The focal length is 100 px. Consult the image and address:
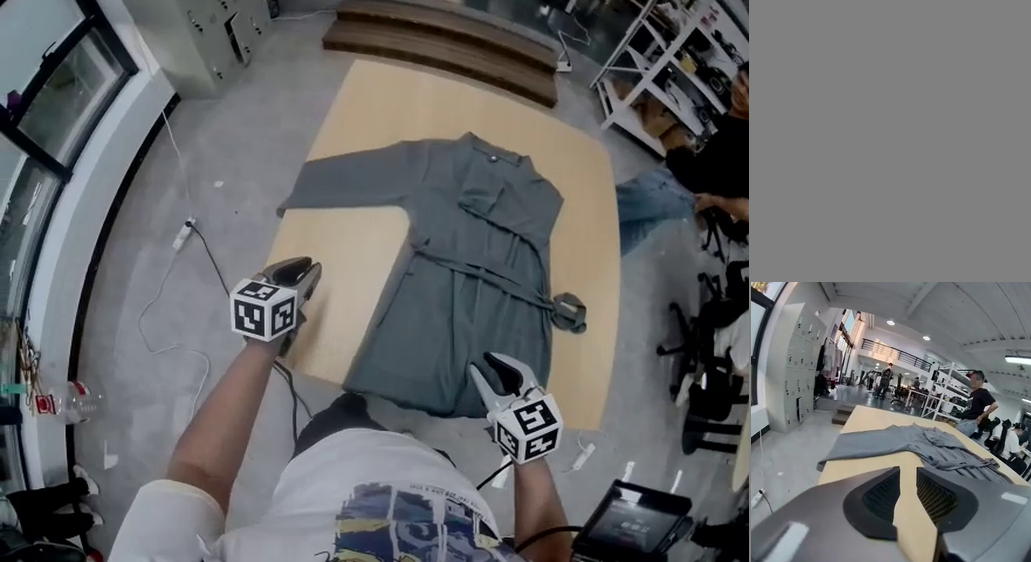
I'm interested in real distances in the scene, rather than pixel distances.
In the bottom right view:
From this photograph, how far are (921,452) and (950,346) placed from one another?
3.45 m

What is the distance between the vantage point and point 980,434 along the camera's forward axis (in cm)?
222.1

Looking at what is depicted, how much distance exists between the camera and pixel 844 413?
2.20 meters

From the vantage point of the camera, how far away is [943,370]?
235.2 cm

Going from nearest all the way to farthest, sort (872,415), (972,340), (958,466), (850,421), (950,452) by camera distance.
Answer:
(958,466) < (950,452) < (850,421) < (872,415) < (972,340)

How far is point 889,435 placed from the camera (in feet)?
1.51

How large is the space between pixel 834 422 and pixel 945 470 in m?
2.10

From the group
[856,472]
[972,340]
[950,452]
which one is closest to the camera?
[856,472]

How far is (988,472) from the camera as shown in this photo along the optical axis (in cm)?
30.2

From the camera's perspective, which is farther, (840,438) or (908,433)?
(908,433)

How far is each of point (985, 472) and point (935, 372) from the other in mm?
2901

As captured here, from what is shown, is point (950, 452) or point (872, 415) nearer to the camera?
point (950, 452)

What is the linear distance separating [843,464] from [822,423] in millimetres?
1990

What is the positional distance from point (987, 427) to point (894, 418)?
3.08 m

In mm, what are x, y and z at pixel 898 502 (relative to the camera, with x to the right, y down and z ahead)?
(12, 183, 189)

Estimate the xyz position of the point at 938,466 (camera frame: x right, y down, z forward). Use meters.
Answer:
(0.161, 0.157, 0.300)

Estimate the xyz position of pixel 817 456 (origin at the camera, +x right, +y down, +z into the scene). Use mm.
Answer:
(-945, 425, 1100)

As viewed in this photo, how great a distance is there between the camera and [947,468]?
0.31 meters

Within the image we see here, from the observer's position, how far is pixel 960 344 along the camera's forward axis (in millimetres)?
2092

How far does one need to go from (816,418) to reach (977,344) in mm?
4324

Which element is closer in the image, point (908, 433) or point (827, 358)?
point (908, 433)

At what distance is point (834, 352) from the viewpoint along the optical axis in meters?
2.19

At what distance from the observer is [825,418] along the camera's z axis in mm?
2031
